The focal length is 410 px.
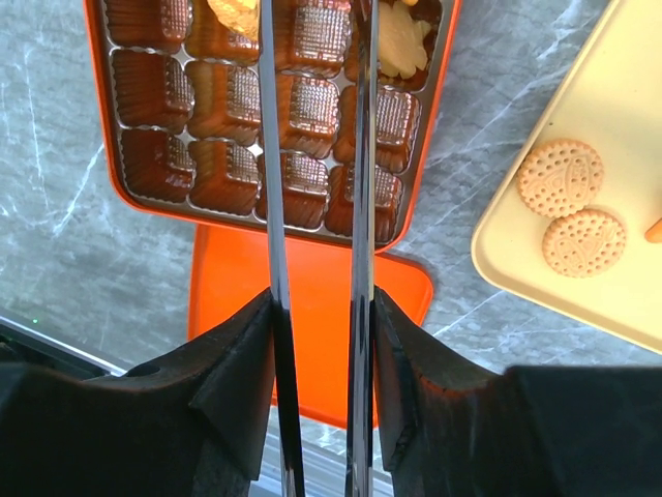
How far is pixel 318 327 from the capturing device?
34.1 cm

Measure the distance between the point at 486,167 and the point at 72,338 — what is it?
16.36 inches

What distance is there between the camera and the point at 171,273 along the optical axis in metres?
0.34

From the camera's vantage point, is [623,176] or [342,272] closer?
[623,176]

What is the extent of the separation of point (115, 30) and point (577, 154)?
0.27 meters

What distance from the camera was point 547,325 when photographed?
0.30m

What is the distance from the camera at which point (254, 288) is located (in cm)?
33.5

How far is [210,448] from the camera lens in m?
0.07

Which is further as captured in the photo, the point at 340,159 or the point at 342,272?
the point at 342,272

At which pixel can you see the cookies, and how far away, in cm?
(559, 178), 24.3 cm

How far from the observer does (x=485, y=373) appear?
0.07m

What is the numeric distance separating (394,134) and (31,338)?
16.43 inches

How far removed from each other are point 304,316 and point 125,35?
0.746 ft

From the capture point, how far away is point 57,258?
360 millimetres

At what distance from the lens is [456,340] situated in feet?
1.06

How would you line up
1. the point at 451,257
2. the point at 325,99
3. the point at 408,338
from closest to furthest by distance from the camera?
the point at 408,338 < the point at 325,99 < the point at 451,257

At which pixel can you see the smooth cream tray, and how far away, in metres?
(621,124), 0.233 metres

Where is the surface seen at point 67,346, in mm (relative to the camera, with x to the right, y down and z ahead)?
(-277, 102, 412)

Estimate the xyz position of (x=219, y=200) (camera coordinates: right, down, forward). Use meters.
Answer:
(-0.076, -0.029, 0.260)
